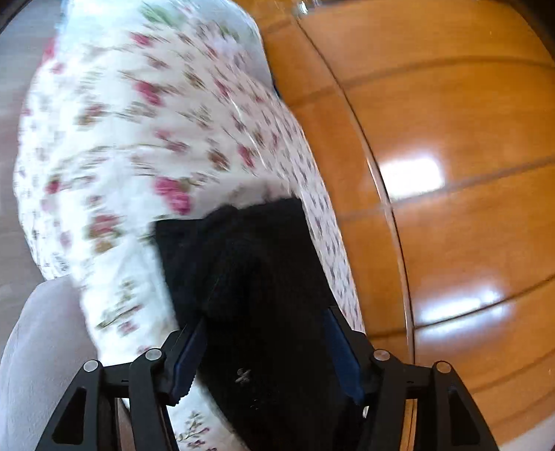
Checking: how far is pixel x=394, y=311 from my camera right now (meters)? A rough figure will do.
0.59
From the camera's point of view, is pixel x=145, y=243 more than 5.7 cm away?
Yes
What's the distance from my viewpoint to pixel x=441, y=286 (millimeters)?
523
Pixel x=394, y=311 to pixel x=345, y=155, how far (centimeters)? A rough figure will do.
49
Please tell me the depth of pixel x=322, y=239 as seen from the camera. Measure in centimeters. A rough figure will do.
43
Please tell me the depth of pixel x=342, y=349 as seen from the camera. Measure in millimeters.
81
